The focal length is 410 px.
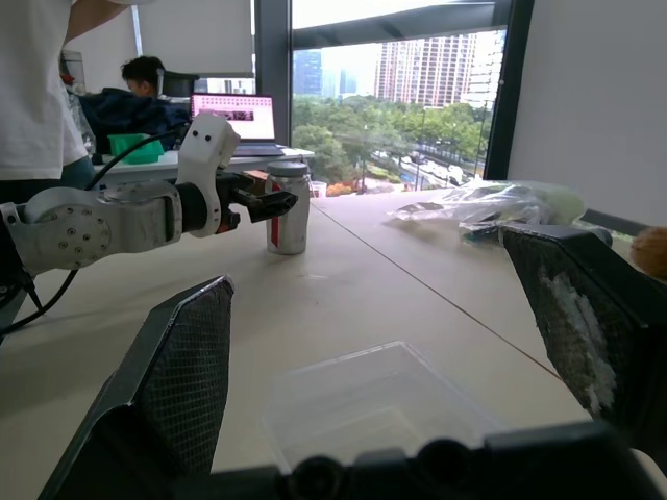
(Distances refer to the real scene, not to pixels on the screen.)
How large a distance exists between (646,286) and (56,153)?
44.01 inches

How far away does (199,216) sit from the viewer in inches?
15.20

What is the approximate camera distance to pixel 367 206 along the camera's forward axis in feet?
2.43

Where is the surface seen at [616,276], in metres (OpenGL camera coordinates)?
(0.047, -0.005, -0.066)

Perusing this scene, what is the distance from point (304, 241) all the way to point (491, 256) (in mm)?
253

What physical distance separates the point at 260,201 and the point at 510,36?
0.73 metres

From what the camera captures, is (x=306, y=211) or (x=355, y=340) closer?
(x=355, y=340)

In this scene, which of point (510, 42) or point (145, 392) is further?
point (510, 42)

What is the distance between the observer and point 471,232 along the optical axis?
0.57m

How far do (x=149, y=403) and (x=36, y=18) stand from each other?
3.574ft

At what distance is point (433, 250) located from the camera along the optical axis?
0.56 meters

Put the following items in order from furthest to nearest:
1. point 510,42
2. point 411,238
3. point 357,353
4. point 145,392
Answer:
point 510,42
point 411,238
point 357,353
point 145,392

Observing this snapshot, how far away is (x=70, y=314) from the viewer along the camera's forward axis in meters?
0.34

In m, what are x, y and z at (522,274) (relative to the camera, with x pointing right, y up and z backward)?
(0.044, -0.006, -0.092)

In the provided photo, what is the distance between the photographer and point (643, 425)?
0.201 feet

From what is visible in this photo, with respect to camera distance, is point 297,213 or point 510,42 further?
point 510,42

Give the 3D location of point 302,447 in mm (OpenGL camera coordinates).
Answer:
(-15, -112, -227)

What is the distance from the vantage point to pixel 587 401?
7.1 cm

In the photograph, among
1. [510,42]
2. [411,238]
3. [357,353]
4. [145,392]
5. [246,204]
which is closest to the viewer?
[145,392]

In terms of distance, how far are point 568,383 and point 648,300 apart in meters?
0.02

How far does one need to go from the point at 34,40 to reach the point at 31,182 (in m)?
0.30

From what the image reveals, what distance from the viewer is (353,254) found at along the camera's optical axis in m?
0.53

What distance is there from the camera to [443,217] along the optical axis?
2.053ft
